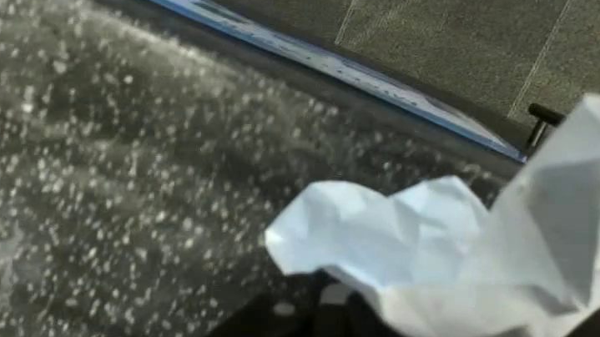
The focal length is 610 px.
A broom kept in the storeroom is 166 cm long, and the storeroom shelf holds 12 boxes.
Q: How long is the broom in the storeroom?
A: 166 cm
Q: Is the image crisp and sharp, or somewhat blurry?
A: Somewhat blurry
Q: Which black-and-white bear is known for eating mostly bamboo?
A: The giant panda
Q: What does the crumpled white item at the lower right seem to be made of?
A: It seems to be made of thin paper, like a tissue or paper towel.
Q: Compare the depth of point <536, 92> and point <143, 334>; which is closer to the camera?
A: point <143, 334>
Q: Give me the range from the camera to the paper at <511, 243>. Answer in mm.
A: 124
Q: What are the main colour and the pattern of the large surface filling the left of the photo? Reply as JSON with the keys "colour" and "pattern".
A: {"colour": "dark grey", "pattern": "speckled"}
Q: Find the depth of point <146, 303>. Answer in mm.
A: 191
